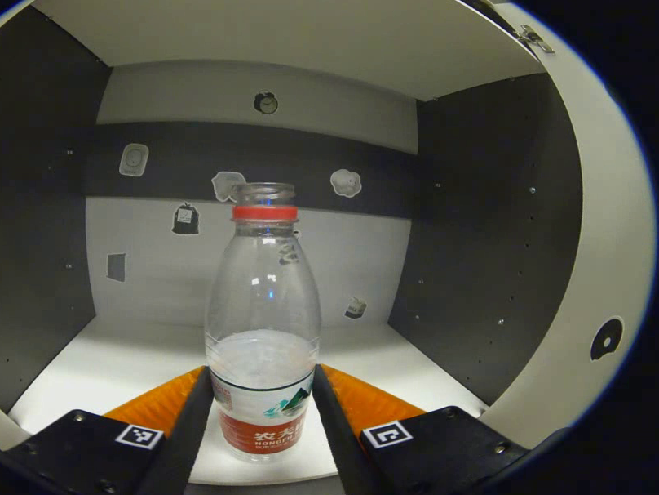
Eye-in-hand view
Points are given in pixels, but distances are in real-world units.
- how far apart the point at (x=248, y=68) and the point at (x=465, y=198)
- That's roughly 35.0 cm.
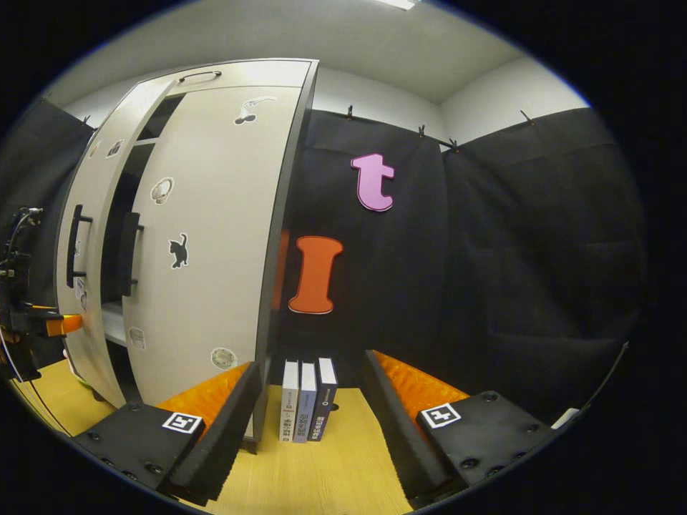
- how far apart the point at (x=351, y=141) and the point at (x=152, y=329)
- That's roughly 101.3 cm.
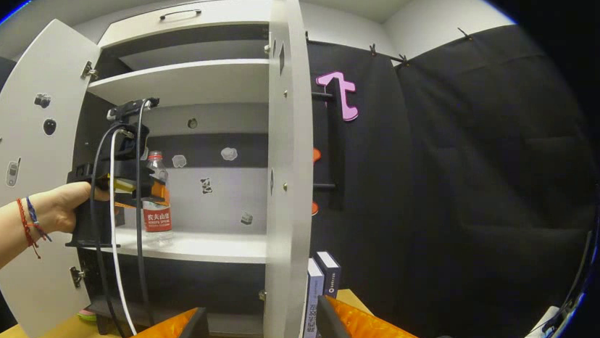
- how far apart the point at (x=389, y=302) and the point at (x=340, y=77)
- That's roughly 124.4 cm.
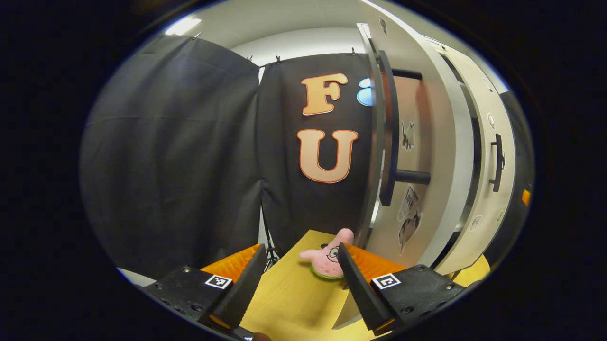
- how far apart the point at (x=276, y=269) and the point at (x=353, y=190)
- That's roughly 54.5 cm.
